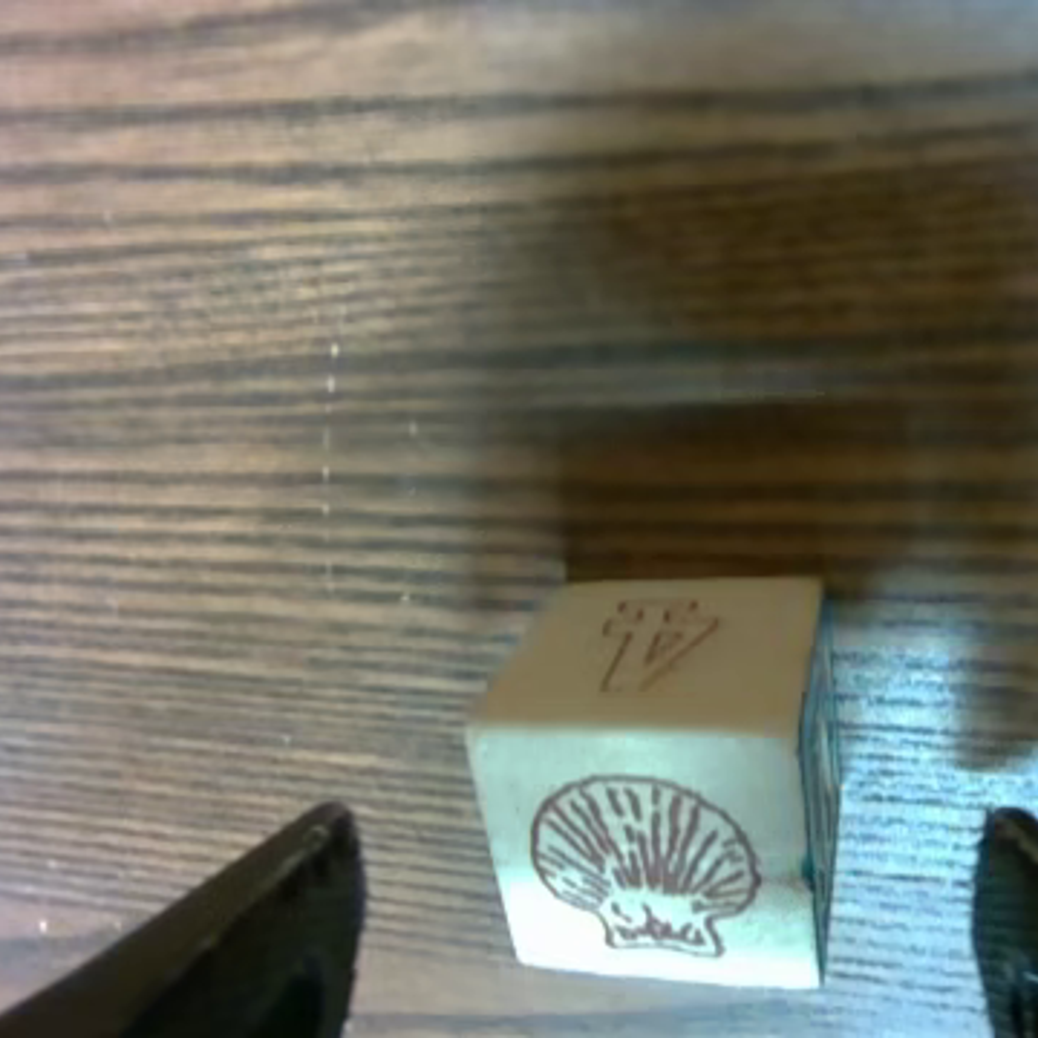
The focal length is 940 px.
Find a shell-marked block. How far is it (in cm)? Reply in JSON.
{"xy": [650, 733], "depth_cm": 7.7}
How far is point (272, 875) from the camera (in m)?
0.076
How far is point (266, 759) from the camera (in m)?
0.132
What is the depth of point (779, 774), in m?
0.075
